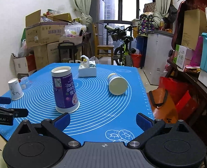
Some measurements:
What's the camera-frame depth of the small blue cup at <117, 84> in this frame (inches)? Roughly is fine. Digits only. 14
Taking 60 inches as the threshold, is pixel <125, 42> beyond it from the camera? no
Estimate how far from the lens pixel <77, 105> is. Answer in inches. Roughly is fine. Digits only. 12
